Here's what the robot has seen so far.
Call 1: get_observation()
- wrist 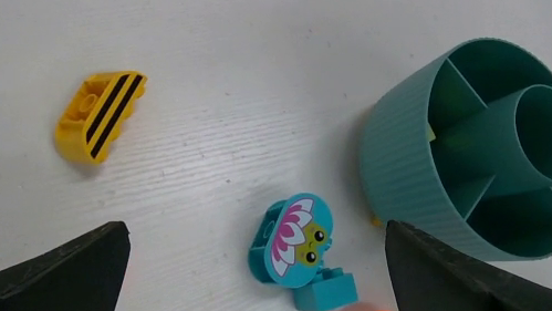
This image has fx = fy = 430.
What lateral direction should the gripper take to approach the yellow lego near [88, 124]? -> left
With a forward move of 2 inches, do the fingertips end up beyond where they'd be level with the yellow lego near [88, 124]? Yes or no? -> No.
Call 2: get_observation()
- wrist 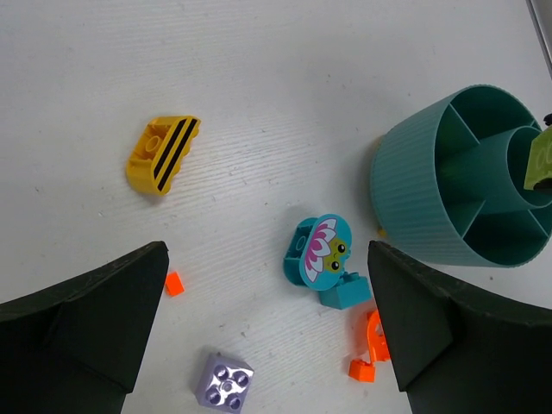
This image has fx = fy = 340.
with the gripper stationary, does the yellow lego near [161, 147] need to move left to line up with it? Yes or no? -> No.
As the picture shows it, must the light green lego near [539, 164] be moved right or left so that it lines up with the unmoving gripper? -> left
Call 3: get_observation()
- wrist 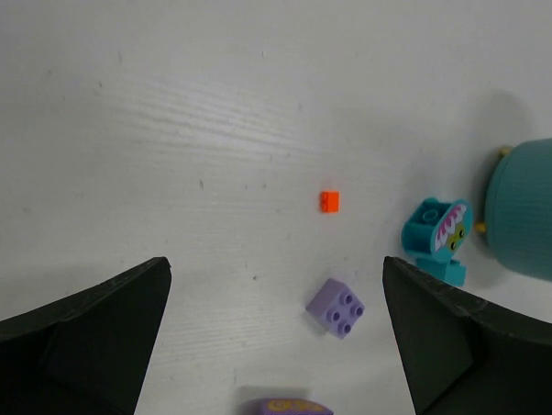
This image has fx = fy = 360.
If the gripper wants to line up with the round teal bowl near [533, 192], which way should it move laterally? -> right
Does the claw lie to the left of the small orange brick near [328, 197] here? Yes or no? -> Yes.
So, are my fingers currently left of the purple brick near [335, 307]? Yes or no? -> Yes.
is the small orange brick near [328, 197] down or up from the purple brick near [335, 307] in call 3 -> up
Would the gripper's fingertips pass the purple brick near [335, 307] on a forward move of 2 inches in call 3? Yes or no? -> Yes.
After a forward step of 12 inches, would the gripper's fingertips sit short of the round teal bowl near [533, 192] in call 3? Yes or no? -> No.
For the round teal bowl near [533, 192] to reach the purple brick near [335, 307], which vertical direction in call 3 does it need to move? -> down
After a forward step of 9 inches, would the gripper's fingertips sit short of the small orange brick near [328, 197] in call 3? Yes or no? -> No.
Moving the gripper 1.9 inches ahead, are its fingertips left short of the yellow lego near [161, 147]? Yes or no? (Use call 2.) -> Yes.
